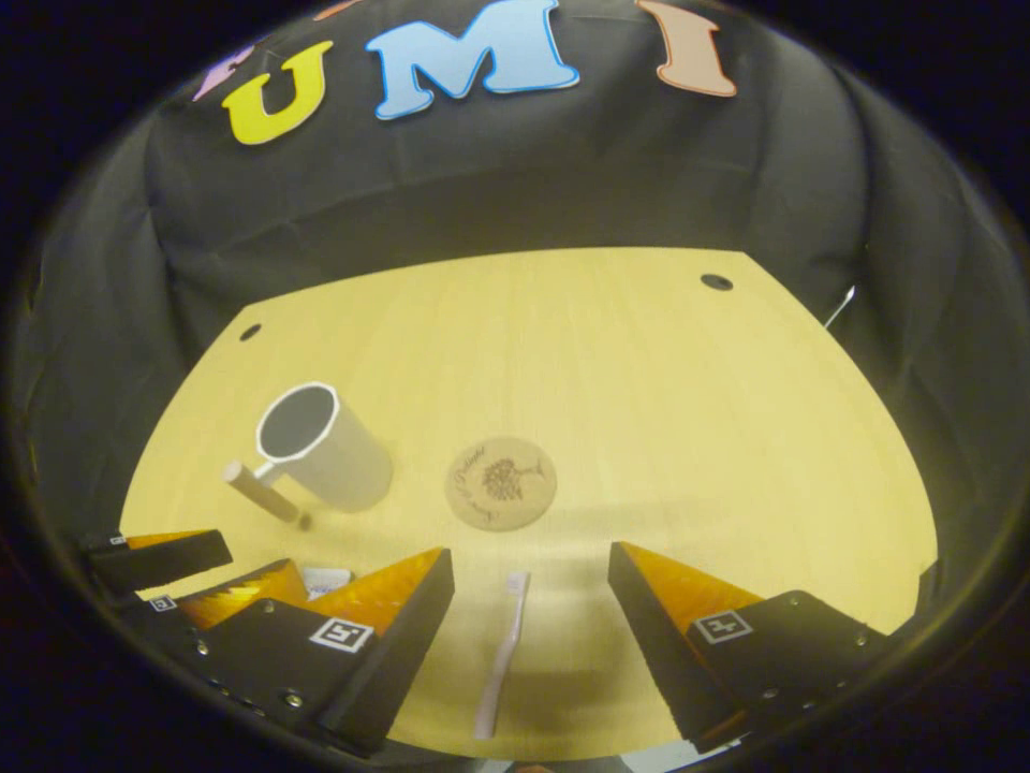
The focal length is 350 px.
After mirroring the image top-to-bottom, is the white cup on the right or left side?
left
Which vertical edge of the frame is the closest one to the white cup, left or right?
left
